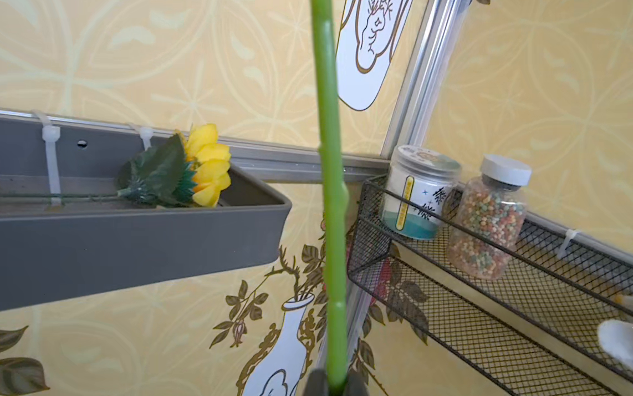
Input: Between point (94, 310) and point (126, 222), which is further from where the shot was taken?
Output: point (94, 310)
Input: How much farther into the scene does point (418, 301) lie than point (111, 103) in mm? Number only.
Output: 276
Input: Less than 300 mm between the lens and point (230, 304)?
Output: no
